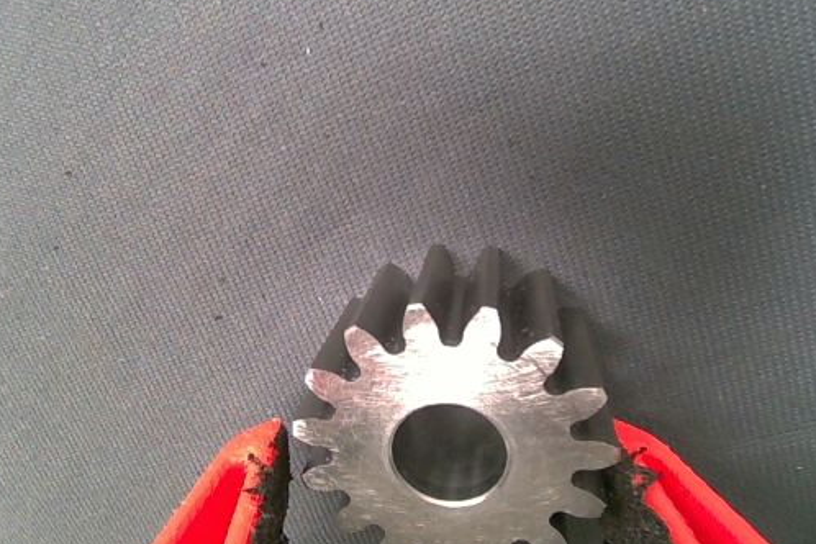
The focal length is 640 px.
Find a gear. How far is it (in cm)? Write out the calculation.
Location: (449, 439)
Opposite edges: (305, 482), (587, 363)
Apparent span = sqrt((587 - 305)^2 + (482 - 363)^2) = 306 px
Actual span ≈ 4.1 cm
Distance from the camera = focal length * actual span / apparent span = 640 * 4.1 / 306 = 8.6 cm
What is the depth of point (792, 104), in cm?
8.2
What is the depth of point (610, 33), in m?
0.08
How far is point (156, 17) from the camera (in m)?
0.09
